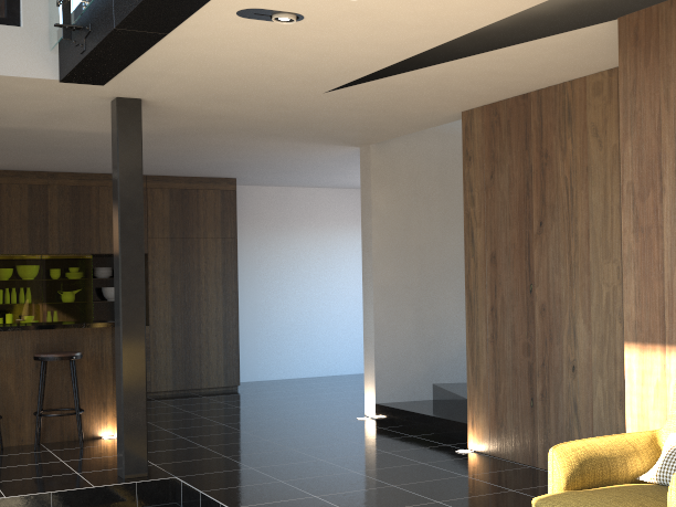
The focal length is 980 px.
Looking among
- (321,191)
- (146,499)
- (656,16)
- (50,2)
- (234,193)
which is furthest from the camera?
(321,191)

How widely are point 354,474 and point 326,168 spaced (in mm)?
5408

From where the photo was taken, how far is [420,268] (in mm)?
9753

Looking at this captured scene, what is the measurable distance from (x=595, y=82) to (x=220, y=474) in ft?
12.3

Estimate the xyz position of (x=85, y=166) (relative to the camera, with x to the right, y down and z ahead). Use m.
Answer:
(-2.80, -0.97, 11.13)

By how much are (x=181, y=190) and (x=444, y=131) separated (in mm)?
3893

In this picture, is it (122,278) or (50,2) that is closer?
(50,2)

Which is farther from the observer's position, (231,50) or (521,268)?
(521,268)

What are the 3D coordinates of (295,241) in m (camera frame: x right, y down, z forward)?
(-0.59, -0.17, 13.88)

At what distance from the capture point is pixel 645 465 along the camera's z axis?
162 inches

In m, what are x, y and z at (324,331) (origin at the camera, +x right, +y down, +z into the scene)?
(-0.19, 1.12, 14.02)

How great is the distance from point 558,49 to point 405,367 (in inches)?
184

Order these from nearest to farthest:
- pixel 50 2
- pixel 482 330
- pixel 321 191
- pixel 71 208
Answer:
pixel 50 2
pixel 482 330
pixel 71 208
pixel 321 191

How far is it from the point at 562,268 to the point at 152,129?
385 cm

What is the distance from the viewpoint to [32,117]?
787cm

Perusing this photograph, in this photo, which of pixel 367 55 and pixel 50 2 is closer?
pixel 367 55

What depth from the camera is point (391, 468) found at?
23.1ft

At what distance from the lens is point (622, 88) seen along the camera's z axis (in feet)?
16.2

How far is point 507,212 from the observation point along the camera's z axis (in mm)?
7221

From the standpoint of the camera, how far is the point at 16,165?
11.0m

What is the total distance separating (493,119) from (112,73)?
9.31 ft

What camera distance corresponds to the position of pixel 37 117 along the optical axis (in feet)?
25.8

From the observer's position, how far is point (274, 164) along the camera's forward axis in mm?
11135
